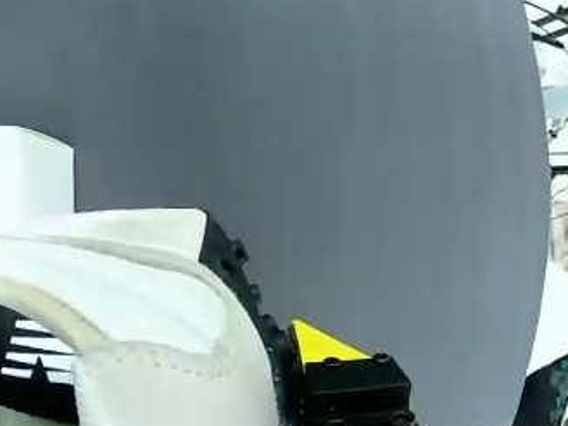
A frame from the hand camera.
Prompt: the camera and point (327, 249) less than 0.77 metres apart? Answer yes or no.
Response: Yes

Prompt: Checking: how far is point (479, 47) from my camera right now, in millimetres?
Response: Approximately 438 millimetres

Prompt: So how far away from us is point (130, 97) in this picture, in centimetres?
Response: Approximately 33.6 centimetres

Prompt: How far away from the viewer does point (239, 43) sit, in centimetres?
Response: Approximately 35.9 centimetres

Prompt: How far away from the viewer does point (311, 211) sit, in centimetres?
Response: Approximately 39.0 centimetres

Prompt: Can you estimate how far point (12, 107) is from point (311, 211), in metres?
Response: Approximately 0.350 metres

